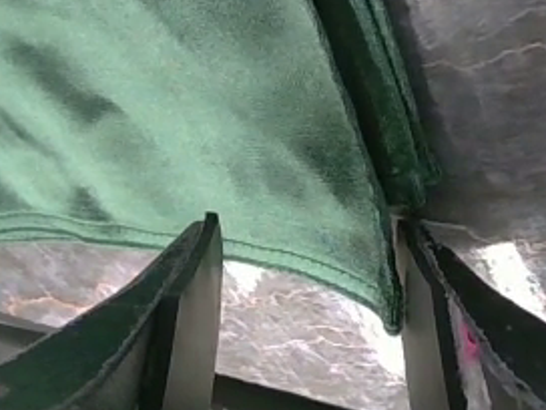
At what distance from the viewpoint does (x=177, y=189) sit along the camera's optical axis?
18.7 centimetres

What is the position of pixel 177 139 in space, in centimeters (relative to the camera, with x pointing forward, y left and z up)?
(17.2, 2.1, 1.4)

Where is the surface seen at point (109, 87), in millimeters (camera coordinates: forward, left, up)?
(175, 36, 26)

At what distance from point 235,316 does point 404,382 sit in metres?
0.054

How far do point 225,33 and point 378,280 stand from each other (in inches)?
2.24

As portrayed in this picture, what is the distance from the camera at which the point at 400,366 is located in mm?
186

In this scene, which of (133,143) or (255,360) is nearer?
(133,143)

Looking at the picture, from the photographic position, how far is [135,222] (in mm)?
209

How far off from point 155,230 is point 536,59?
124mm

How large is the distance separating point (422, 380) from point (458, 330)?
0.088 ft

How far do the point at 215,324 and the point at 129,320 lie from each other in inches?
1.75

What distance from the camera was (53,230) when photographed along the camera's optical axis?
0.792 ft

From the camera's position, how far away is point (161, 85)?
6.36 inches

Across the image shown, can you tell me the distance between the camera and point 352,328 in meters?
0.188

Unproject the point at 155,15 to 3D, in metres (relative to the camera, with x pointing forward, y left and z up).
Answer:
(0.146, 0.022, 0.036)

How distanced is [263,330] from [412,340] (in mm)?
92

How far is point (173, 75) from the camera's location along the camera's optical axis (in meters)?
0.157

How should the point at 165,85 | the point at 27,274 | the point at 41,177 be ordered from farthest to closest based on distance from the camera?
the point at 27,274 > the point at 41,177 > the point at 165,85

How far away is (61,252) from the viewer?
10.67 inches

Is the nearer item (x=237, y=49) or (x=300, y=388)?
(x=237, y=49)

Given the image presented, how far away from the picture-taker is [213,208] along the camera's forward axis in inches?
7.16

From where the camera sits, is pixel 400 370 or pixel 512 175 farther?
pixel 400 370

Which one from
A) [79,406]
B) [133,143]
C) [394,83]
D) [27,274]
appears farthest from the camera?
[27,274]
